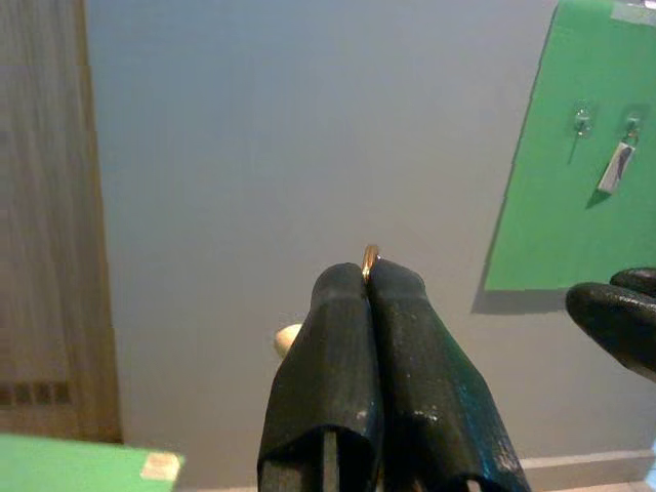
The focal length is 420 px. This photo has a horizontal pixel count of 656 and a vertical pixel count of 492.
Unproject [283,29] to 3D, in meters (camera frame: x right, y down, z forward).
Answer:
(-0.055, -0.247, 0.473)

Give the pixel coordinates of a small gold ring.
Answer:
(370, 257)

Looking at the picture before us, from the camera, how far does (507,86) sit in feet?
1.823

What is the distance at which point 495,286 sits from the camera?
27.97 inches

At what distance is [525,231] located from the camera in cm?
66.6

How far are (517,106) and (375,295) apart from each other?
584mm

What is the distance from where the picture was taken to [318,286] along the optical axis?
0.293ft

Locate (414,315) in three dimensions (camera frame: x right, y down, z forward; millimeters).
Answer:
(14, 12, 70)

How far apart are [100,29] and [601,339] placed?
52.2cm

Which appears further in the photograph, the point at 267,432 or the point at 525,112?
the point at 525,112

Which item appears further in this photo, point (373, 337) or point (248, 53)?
point (248, 53)

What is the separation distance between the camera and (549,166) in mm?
619

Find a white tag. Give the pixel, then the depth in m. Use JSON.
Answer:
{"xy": [616, 165], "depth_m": 0.638}

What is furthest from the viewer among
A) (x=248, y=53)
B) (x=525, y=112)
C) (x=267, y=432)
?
(x=525, y=112)

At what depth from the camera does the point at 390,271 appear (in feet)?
0.292

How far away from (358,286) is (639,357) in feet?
0.421

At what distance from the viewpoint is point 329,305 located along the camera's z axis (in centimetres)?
7.2

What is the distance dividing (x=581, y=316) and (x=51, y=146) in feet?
2.177

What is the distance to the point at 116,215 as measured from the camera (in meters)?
0.536
